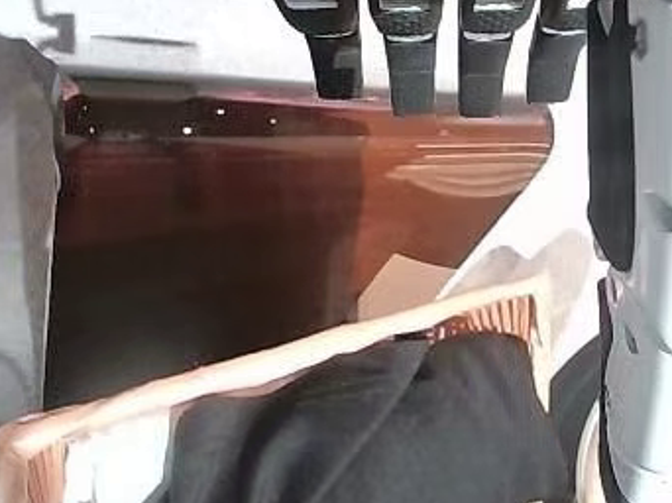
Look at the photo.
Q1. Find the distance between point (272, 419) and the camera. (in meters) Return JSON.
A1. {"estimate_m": 0.249}

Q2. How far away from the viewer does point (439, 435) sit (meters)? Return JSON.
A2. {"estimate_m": 0.272}

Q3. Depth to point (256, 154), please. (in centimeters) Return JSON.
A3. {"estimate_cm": 29.2}

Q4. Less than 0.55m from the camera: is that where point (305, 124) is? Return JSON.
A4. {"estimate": true}

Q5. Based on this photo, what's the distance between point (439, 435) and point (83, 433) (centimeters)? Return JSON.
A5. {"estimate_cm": 13.0}

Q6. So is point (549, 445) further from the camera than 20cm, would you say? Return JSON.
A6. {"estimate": true}

